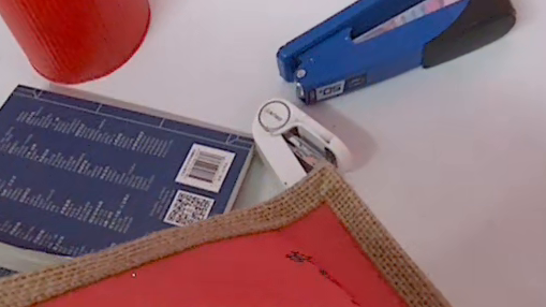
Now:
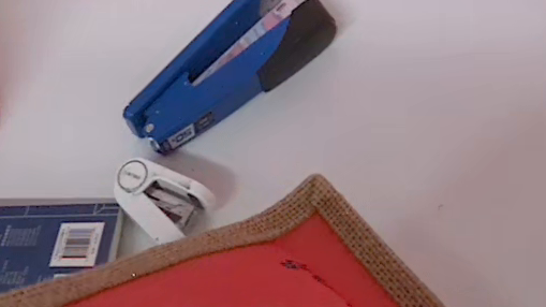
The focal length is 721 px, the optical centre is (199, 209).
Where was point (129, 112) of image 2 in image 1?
[283, 52]
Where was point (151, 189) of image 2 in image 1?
[290, 134]
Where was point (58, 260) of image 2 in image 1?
[184, 177]
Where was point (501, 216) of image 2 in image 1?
out of view
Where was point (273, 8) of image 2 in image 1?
out of view
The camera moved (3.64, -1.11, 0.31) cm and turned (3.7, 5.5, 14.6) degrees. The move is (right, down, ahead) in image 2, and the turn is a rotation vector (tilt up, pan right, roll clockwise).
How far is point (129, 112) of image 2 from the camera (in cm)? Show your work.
Same point in image 1: (283, 52)
Lens distortion: small, but non-square pixels can throw off triangulation
Estimated depth ≈ 49.9 cm
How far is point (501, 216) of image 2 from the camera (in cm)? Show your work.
Same point in image 1: out of view, so can't triangulate
Estimated depth ≈ 41.9 cm
